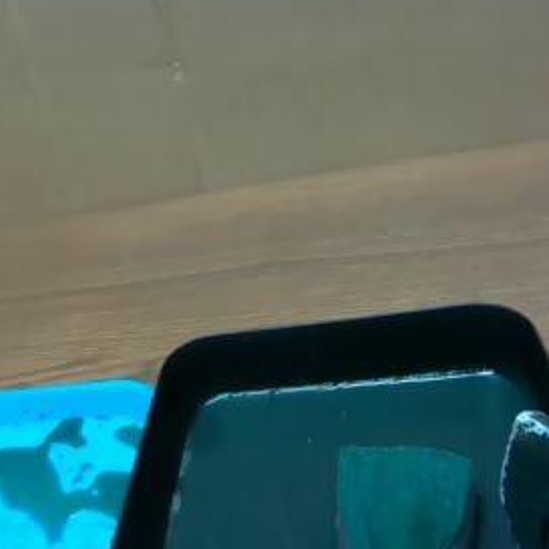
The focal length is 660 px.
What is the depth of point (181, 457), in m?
0.337
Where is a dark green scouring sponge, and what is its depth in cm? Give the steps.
Position in the image: (407, 511)
Edges: (338, 508), (473, 508)
Apparent size = 473 - 338 = 135 px
Real size: about 5.0 cm
Depth = focal length * real size / apparent size = 660 * 5.0 / 135 = 24.4 cm
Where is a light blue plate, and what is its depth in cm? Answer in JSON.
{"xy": [9, 461], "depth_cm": 37.3}
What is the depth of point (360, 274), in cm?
46.0
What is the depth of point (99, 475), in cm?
34.3
